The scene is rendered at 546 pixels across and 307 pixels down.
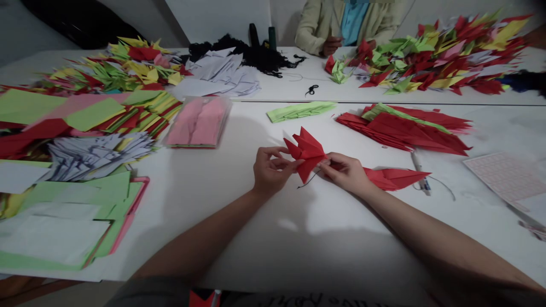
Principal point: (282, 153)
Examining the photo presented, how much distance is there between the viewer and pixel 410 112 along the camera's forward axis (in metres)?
0.368

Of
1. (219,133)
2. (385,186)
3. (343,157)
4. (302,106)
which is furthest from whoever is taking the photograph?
(302,106)

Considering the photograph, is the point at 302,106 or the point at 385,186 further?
the point at 302,106

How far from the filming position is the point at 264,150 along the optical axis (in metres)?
0.234

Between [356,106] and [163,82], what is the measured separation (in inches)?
27.90

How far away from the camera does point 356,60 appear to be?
22.34 inches

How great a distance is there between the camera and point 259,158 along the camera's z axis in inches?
9.27

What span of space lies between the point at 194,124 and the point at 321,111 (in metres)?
0.382

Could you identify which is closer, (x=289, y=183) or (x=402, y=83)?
(x=289, y=183)

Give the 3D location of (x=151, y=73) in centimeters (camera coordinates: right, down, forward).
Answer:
(-46.2, -37.5, 47.6)

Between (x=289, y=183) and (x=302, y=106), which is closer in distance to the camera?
(x=289, y=183)

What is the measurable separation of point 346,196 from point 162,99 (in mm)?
654

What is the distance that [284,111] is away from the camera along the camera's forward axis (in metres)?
0.421

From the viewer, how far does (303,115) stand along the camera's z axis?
42.4 centimetres

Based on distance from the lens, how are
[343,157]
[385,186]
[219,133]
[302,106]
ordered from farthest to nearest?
[302,106] → [219,133] → [385,186] → [343,157]

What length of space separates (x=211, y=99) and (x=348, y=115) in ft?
1.424

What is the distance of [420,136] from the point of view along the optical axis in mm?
328

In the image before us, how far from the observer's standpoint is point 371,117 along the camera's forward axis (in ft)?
1.209

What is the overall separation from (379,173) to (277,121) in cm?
32.2

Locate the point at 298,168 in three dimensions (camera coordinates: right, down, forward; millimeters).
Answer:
(29, 37, 236)

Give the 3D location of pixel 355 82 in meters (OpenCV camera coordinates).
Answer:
(0.281, -0.356, 0.513)

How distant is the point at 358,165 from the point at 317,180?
108 mm

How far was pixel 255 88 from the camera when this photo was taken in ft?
1.616
